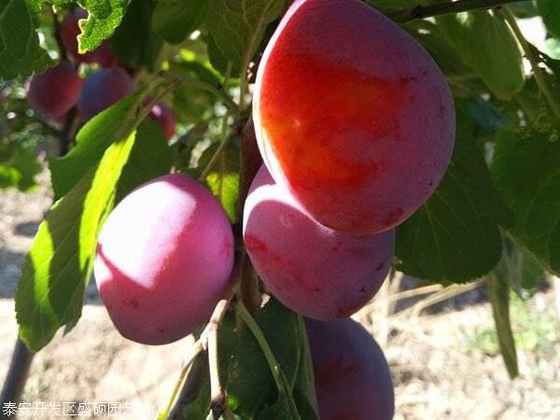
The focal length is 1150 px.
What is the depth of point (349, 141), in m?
0.264
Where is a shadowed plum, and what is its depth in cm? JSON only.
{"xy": [163, 259], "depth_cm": 31.9}
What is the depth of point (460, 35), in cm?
34.4
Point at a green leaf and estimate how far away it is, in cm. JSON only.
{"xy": [79, 234], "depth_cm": 36.8}
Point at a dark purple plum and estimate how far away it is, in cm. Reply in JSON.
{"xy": [310, 255], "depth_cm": 30.5}
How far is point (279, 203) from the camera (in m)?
0.305
